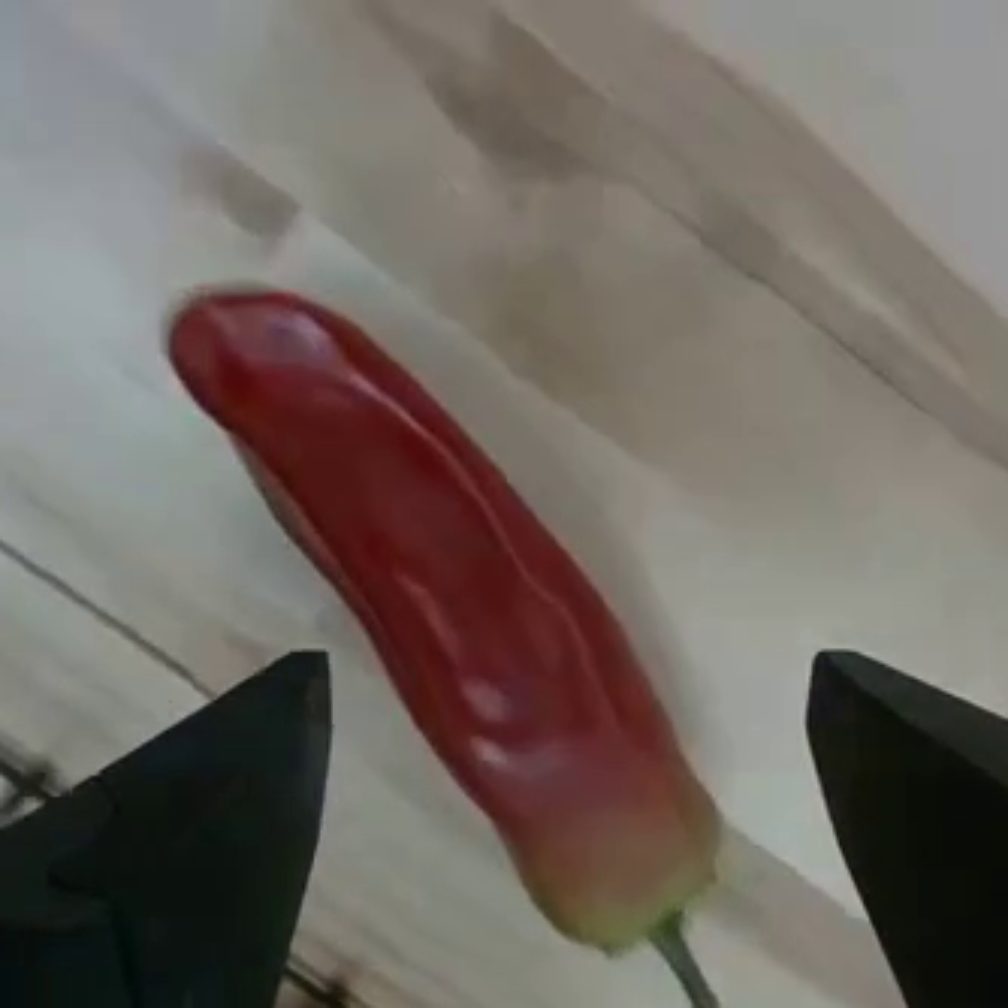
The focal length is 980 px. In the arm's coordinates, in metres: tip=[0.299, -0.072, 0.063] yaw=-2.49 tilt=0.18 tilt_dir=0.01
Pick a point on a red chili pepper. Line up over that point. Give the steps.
Red chili pepper: pixel (445, 617)
Where the gripper would land: (616, 542)
Gap right in the image ≈ -0.024 m
Gap up in the image ≈ -0.003 m
Image right, in the arm's axes = (cos(yaw), sin(yaw)) = (cos(-2.49), sin(-2.49)) = (-0.795, -0.606)
Image up, in the arm's axes = (-sin(yaw), cos(yaw)) = (0.606, -0.795)
Move = gap right * image right + gap up * image up = -0.024 * (-0.795, -0.606) + (-0.003) * (0.606, -0.795) = (0.017, 0.017) m
Goal = tip + move = (0.299, -0.072) + (0.017, 0.017) = (0.316, -0.055) m
Length of the move = sqrt(0.017^2 + 0.017^2) = 0.024 m
Already lined up (within 0.02 m)? 0.024 >= 0.02, so no
